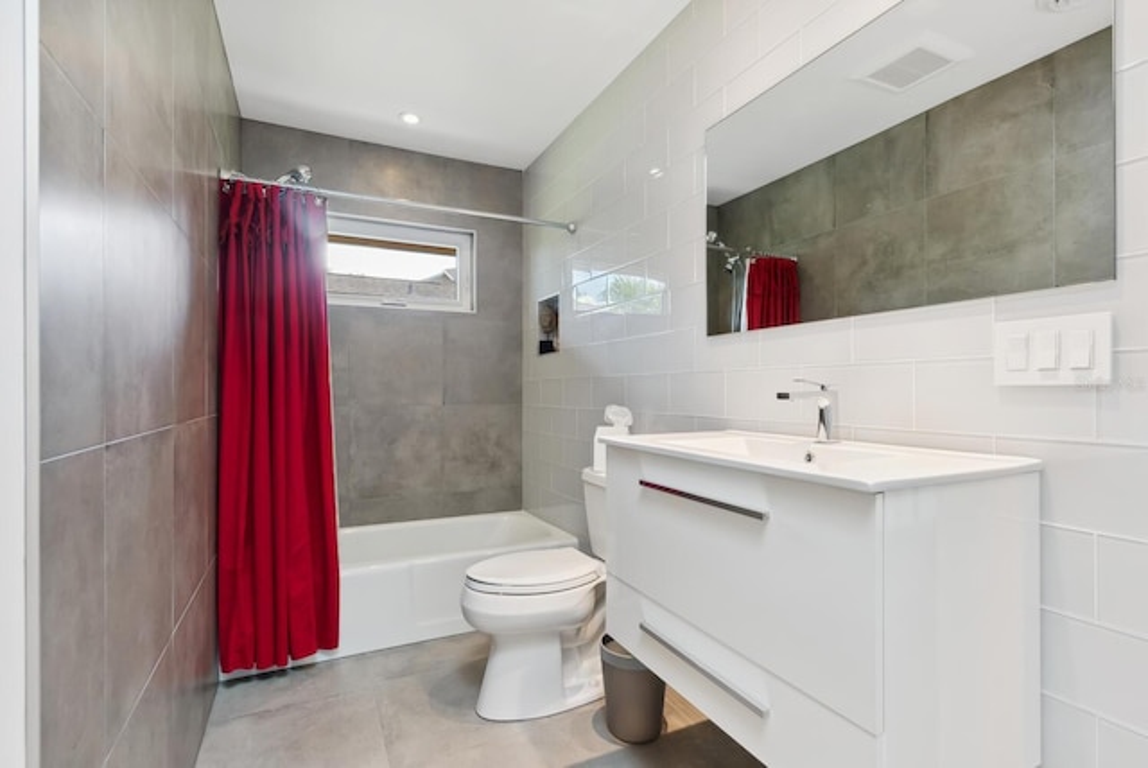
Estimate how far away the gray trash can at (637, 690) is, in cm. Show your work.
Endpoints: (617, 641), (623, 743)
Actual size ≈ 31.7 cm
Size in pixels = √((623 − 617)² + (743 − 641)²) = 102 px
Focal length ≈ 550 px
Depth = focal length × actual size / size in pixels = 550 × 31.7 / 102 = 170.9 cm
